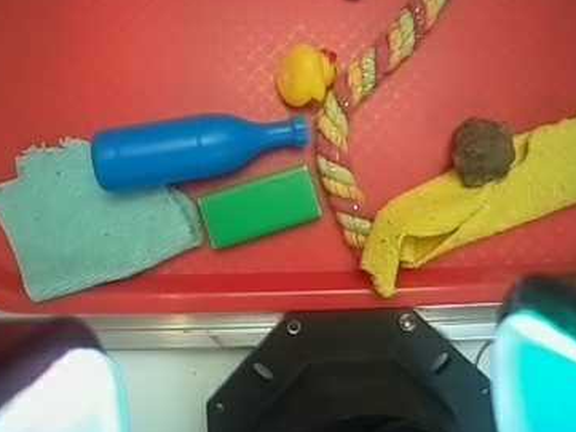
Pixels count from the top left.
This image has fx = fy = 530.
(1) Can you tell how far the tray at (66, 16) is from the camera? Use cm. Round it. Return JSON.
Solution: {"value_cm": 29}
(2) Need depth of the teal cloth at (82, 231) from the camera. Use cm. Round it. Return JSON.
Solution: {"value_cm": 29}
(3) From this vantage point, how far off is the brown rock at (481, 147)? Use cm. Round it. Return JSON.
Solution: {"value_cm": 28}
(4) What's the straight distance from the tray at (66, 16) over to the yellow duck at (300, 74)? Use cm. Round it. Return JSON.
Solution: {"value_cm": 14}
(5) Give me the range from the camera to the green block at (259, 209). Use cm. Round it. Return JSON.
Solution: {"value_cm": 28}
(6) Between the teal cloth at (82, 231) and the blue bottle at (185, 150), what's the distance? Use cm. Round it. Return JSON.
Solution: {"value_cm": 8}
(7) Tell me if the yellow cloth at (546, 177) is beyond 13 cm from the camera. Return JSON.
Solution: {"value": true}
